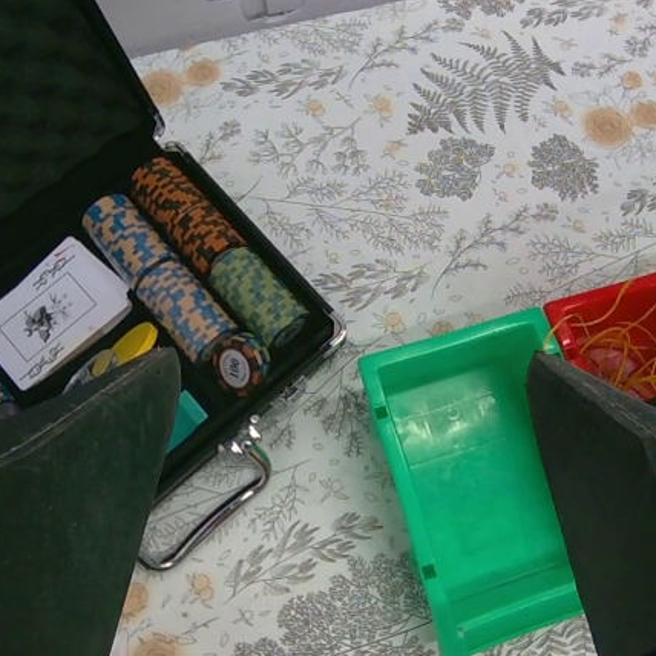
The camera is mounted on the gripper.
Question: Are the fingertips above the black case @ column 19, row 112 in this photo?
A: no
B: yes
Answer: A

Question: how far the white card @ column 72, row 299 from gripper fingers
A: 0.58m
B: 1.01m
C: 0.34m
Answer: C

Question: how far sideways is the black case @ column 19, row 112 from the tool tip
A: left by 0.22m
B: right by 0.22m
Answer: A

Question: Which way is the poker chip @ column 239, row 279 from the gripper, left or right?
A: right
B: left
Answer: B

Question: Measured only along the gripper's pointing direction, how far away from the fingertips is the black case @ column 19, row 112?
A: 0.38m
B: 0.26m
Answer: B

